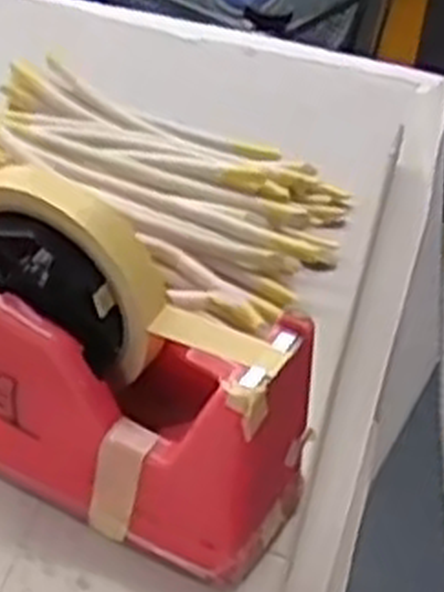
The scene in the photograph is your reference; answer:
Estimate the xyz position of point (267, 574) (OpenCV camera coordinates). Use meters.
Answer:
(0.019, 0.112, 0.408)

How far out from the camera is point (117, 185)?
54.9 cm

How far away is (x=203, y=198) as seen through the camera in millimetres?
547

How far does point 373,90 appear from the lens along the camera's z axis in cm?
76.2

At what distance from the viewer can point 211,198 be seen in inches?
21.50

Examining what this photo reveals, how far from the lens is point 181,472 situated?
1.228 ft

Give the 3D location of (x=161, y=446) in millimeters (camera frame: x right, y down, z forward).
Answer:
(-23, 57, 388)

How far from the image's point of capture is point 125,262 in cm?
37.7

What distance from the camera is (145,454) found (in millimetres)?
383

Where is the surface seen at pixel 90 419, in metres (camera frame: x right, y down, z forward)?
(-0.050, 0.047, 0.388)

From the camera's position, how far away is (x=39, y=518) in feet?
1.351

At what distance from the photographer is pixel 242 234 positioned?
52.8 centimetres
